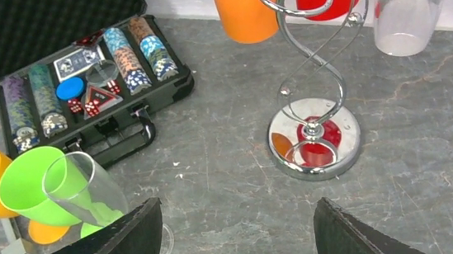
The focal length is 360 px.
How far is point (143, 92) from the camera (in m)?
0.596
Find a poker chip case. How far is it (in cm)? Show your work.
Location: (28, 14)
Edge pixels: (0, 84), (144, 10)
Apparent size = sqrt((144 - 0)**2 + (84 - 10)**2) = 162 px
Physical size ~ 30.4 cm
Depth = focal length * physical size / apparent size = 360 * 30.4 / 162 = 67.6 cm
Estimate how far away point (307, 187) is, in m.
0.522
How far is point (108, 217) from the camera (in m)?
0.417
